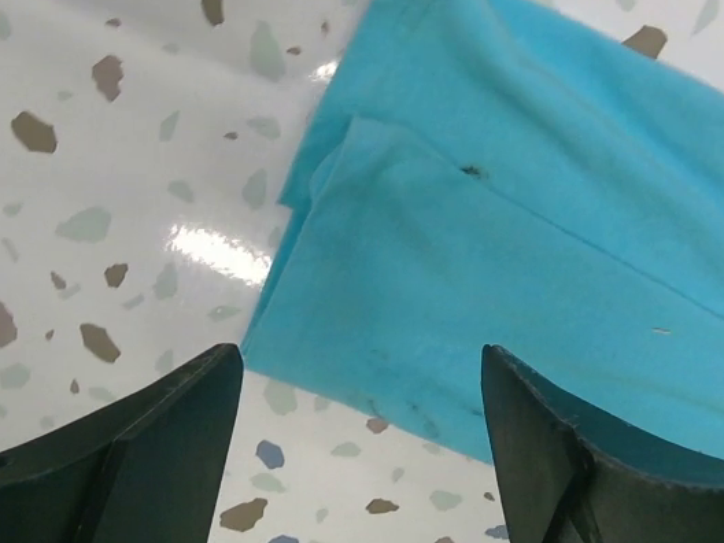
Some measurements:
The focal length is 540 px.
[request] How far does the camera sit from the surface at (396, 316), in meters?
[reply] 0.235 m
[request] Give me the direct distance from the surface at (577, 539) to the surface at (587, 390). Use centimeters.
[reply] 18.1 cm
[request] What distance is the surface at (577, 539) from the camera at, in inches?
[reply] 3.0 in
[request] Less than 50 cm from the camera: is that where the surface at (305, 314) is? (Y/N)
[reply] Y
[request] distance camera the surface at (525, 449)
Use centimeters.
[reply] 10.2 cm
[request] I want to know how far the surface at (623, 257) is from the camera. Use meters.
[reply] 0.225 m
